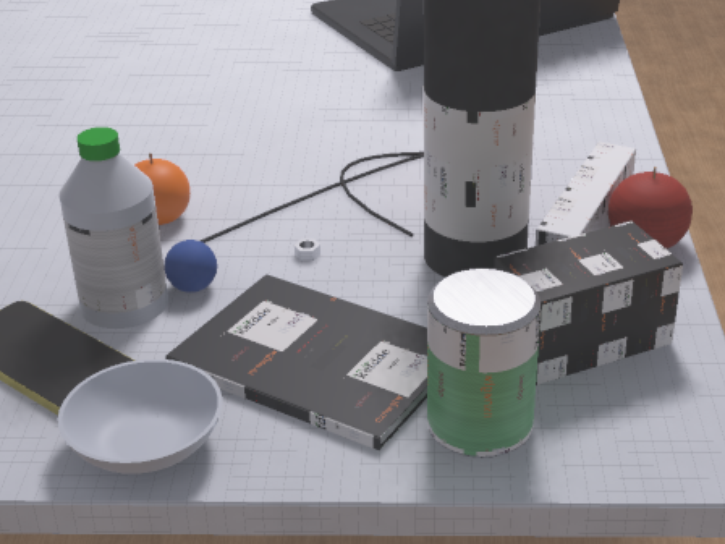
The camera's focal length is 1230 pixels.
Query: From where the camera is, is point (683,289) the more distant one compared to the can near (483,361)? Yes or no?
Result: Yes.
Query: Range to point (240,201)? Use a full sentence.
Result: The distance between the lens and point (240,201) is 44.6 inches.
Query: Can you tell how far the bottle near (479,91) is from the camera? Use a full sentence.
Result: The photo places the bottle near (479,91) at a depth of 36.0 inches.
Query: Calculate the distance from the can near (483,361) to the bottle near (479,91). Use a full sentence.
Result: Going straight from the can near (483,361) to the bottle near (479,91) covers 9.2 inches.
